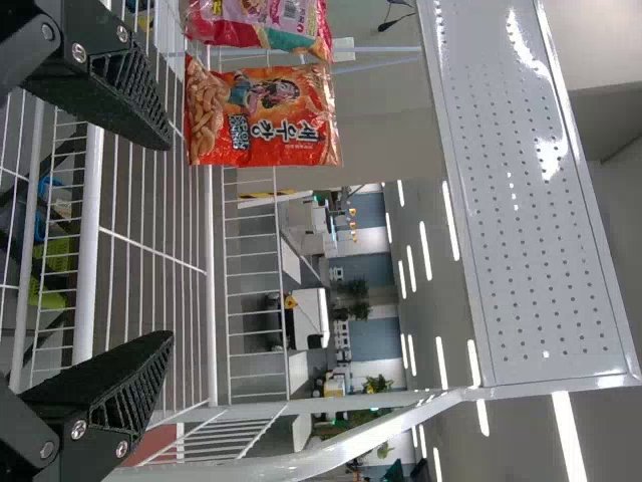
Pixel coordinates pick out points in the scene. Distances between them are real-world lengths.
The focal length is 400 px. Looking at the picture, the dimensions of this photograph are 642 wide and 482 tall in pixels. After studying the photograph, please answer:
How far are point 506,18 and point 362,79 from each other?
1146 mm

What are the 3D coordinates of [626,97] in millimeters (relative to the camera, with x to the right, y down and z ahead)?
(1298, -609, 1689)

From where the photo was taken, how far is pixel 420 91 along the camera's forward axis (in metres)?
1.66

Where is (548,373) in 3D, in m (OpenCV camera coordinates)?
(0.275, 0.166, 0.484)

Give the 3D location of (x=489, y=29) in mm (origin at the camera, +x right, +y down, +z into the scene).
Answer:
(255, -326, 610)

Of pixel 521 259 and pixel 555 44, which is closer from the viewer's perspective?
pixel 521 259

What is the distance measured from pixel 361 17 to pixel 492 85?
1444 millimetres

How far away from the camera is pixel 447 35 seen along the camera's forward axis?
60.6 centimetres

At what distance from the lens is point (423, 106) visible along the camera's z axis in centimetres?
164.5

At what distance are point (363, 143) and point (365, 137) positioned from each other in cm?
4.8

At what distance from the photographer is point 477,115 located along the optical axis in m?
0.57

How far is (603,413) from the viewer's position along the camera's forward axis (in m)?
2.20

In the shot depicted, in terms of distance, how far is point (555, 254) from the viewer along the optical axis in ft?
1.70

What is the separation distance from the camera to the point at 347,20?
1797mm

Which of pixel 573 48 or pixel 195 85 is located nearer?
pixel 195 85

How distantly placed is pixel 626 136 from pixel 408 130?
46.97 inches

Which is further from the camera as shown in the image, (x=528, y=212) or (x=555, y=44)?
(x=555, y=44)

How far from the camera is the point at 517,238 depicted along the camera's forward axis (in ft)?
1.73

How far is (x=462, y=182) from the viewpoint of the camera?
0.55 metres

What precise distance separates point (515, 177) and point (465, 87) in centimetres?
15.3

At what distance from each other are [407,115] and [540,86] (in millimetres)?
1136
